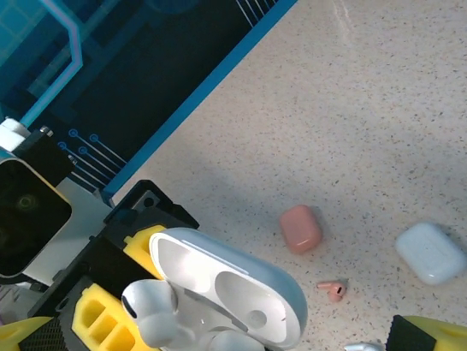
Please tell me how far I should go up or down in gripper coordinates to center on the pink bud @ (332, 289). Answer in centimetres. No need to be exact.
The gripper should go 16 centimetres down.
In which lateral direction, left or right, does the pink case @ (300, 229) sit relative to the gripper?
My answer: right.
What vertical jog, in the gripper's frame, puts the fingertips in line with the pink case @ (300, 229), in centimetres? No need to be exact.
Move the gripper 13 centimetres down.
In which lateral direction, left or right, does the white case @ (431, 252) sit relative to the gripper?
My answer: right.
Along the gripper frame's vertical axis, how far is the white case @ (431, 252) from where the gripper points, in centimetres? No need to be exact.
It's 10 centimetres down.
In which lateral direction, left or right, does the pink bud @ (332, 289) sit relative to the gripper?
My answer: right.
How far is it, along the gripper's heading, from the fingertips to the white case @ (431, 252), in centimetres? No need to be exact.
Approx. 19 centimetres.
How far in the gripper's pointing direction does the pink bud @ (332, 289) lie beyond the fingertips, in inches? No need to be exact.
I'd say 8 inches.
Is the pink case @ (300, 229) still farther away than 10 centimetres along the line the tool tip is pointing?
Yes.
